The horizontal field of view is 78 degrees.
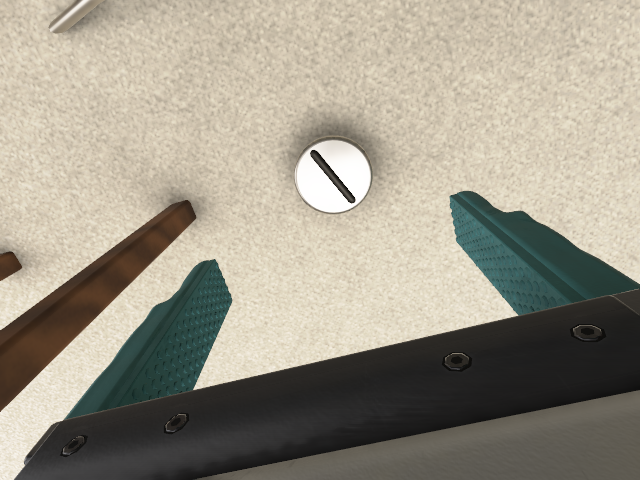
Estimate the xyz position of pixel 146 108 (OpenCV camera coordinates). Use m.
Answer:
(-0.173, -0.131, 0.393)

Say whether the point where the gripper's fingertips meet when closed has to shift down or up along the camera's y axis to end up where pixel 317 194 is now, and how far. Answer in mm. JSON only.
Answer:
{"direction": "up", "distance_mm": 49}

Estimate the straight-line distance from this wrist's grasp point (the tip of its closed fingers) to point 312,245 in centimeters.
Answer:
25.8

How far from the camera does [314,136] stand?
0.400m

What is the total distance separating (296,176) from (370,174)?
7.0 centimetres

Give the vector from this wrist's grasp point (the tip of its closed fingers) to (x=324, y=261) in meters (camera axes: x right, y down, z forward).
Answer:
(-0.002, 0.019, 0.264)

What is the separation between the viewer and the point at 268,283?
0.461 meters

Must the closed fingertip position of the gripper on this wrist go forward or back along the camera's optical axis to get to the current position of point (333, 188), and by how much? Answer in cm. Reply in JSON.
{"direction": "forward", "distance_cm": 19.2}

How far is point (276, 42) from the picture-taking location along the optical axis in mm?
370

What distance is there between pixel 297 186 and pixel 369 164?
0.071m

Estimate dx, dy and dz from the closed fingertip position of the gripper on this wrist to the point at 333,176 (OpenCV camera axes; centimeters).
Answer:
(0.6, -6.5, 18.6)

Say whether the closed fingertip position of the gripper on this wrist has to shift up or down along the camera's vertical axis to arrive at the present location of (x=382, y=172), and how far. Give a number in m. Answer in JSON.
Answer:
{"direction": "up", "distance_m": 0.075}

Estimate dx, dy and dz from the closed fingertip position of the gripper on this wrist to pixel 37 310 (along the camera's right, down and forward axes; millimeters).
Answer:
(-163, 34, 32)

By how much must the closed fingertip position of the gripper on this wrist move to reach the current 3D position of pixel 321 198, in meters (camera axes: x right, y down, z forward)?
(-0.006, -0.045, 0.196)

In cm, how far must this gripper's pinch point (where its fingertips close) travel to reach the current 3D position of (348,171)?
20.0

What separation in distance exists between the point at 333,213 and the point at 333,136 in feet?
0.241

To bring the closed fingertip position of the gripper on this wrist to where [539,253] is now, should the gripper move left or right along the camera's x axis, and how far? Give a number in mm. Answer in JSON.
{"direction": "right", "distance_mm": 53}

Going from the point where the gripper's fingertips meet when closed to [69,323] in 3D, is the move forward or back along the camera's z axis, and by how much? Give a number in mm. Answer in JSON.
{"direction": "forward", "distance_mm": 38}

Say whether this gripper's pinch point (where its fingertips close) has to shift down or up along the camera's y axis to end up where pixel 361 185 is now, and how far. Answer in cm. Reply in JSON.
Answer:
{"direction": "up", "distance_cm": 5.7}

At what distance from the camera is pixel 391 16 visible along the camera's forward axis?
36.0 cm
